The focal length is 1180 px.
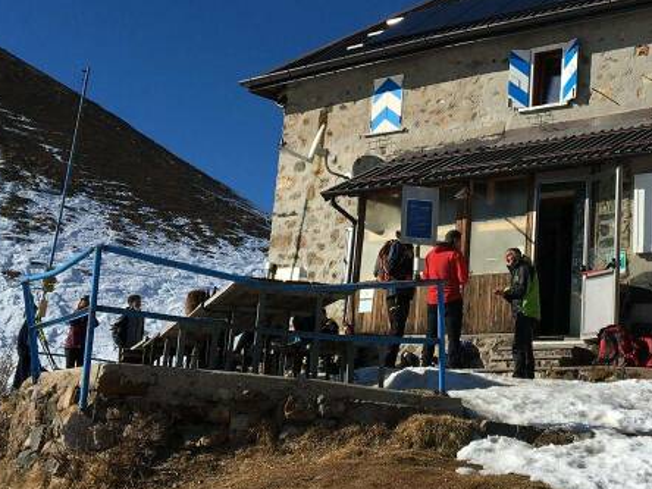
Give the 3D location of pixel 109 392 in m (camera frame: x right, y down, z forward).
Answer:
(-1.42, 0.98, 8.35)

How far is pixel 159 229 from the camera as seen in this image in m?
45.9

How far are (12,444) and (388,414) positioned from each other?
9.17 ft

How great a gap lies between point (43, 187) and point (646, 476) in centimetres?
4011

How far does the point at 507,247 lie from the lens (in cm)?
1759

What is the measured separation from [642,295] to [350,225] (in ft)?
20.0

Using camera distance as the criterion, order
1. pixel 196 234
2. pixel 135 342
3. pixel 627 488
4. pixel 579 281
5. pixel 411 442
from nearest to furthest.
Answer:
pixel 627 488 < pixel 411 442 < pixel 135 342 < pixel 579 281 < pixel 196 234

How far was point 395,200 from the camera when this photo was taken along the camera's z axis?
19.5 metres

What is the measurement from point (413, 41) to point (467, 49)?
99 cm

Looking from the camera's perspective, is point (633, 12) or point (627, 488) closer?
point (627, 488)

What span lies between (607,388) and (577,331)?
16.8 ft

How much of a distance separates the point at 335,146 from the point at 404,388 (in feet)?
36.5

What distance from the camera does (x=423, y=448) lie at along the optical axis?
8.47 m

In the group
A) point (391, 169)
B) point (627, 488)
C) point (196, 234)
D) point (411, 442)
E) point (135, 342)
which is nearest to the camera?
point (627, 488)

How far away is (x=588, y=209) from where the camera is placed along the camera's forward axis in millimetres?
16685

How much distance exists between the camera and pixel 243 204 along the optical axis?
188 feet

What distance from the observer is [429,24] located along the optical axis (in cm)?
2110

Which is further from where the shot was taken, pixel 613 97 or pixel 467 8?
pixel 467 8

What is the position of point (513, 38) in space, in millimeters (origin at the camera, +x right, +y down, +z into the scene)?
(3073, -3389, 19178)

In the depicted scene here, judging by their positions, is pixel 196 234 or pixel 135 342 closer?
pixel 135 342

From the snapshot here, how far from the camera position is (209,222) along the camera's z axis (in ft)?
164

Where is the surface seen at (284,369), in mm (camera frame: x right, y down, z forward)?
(-376, 1171, 11556)

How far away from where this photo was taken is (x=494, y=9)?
66.7 feet
